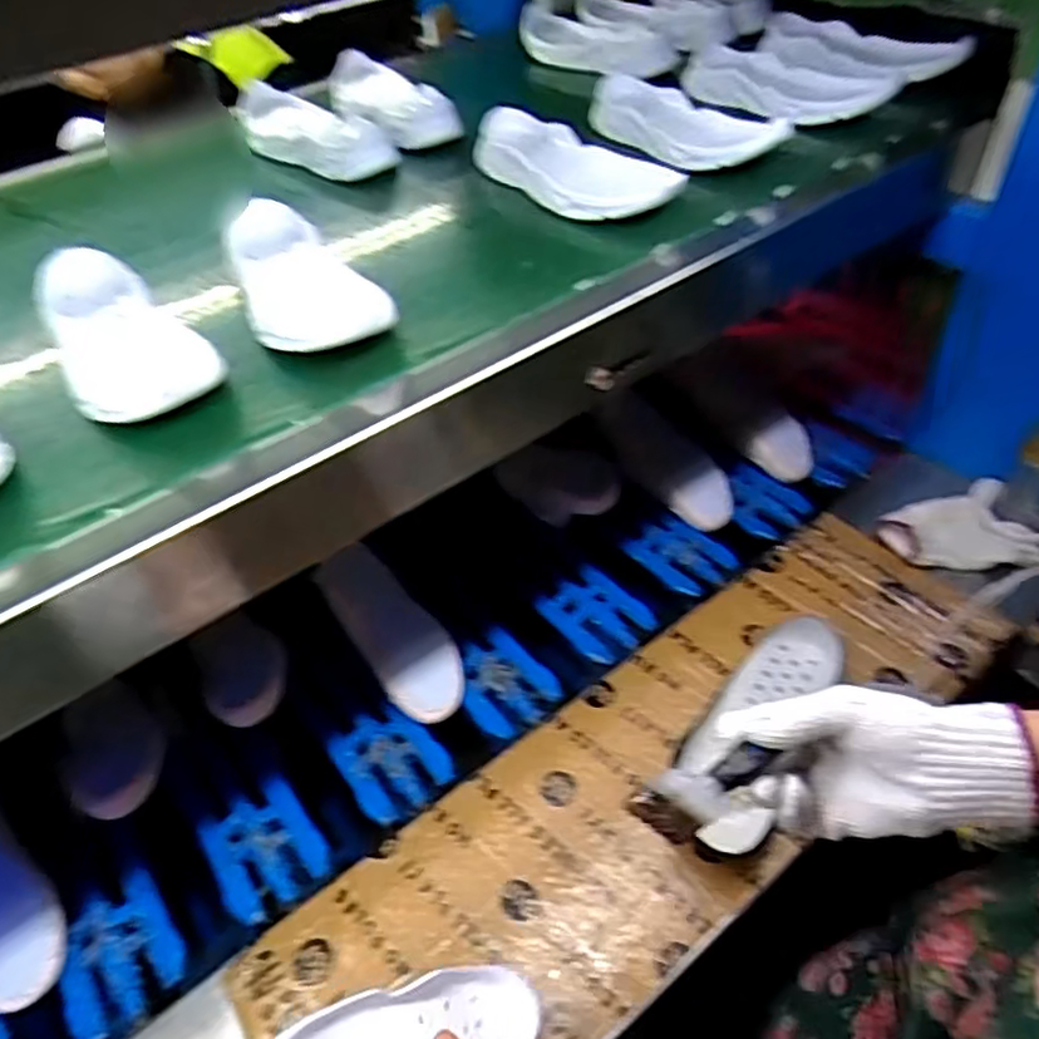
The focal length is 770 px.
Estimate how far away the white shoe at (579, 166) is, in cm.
67.7
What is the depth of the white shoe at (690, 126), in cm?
71.8
